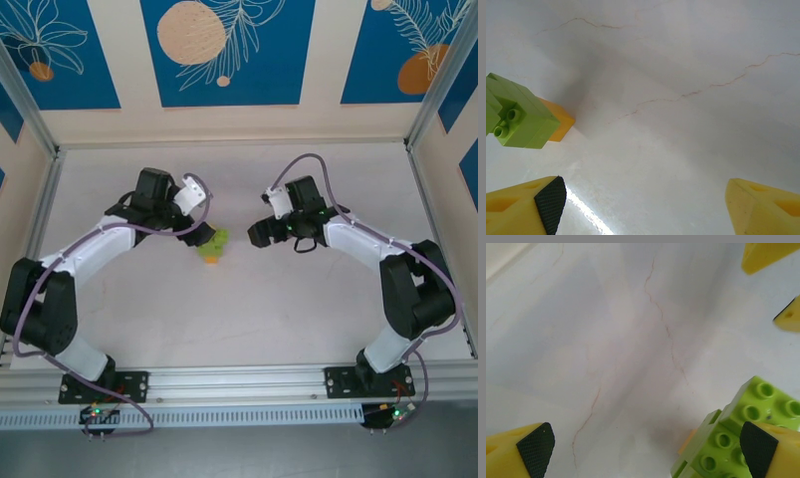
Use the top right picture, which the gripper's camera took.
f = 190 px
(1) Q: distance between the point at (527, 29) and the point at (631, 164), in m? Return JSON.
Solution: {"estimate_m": 0.247}
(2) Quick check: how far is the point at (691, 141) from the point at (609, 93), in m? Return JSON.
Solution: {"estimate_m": 0.102}
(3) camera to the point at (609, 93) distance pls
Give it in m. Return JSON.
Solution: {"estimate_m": 0.215}
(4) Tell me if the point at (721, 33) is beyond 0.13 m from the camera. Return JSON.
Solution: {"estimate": true}
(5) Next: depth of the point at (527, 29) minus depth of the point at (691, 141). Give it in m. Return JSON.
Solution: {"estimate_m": 0.096}
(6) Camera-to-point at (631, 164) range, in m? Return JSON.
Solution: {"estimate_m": 0.191}
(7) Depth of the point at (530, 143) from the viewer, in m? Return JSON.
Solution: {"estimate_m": 0.167}
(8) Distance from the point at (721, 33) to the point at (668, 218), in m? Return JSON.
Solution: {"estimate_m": 0.184}
